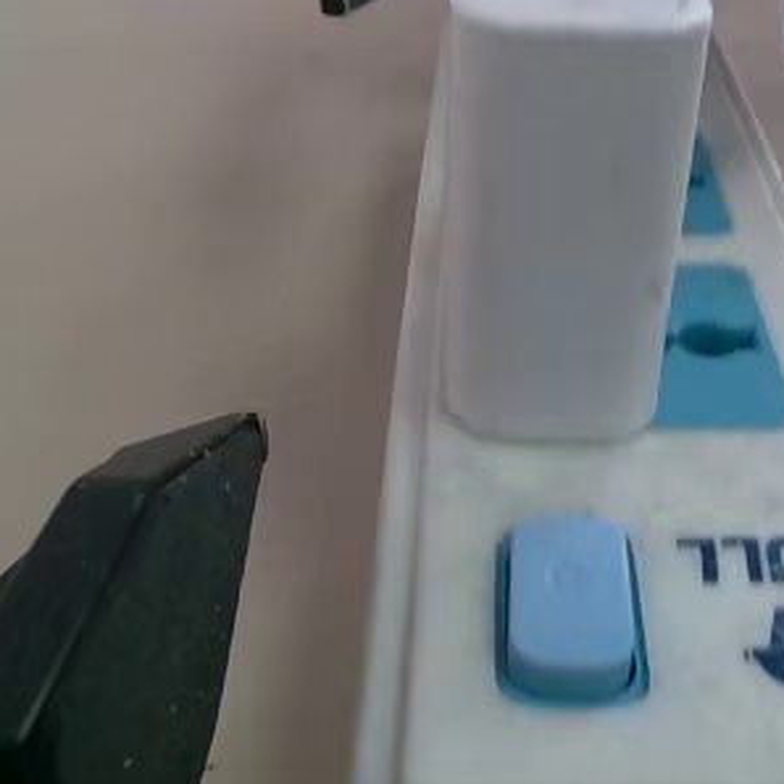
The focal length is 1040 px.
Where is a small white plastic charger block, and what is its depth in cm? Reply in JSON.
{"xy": [582, 14], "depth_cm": 9.5}
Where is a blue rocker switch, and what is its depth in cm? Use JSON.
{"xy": [569, 640], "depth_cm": 9.1}
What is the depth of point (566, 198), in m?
0.103
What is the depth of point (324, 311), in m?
0.194
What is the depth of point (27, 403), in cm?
17.2
